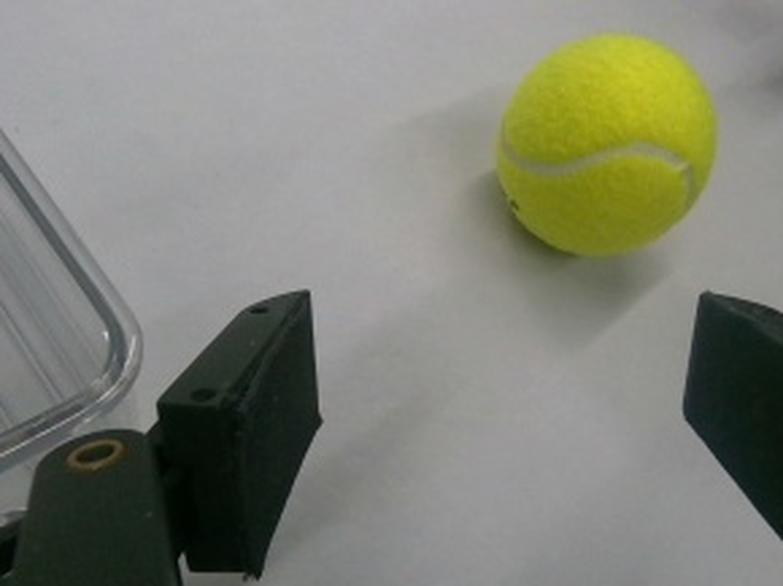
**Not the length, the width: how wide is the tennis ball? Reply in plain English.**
Somewhere near 6.1 centimetres.

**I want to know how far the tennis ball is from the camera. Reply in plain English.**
15.3 centimetres.

